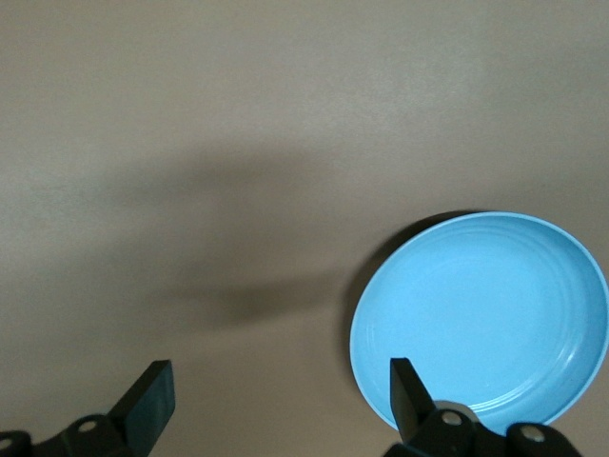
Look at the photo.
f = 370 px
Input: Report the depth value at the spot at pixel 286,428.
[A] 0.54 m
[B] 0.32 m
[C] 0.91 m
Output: B
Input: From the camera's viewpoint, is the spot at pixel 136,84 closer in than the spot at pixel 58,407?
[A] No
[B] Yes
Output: B
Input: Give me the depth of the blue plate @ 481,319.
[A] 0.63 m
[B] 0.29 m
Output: B
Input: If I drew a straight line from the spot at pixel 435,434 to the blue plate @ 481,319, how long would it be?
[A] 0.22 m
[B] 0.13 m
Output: A
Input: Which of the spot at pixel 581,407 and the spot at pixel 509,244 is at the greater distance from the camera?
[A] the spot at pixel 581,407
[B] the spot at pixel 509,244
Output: A
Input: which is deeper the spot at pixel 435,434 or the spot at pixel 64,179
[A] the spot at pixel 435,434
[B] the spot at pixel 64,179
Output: B
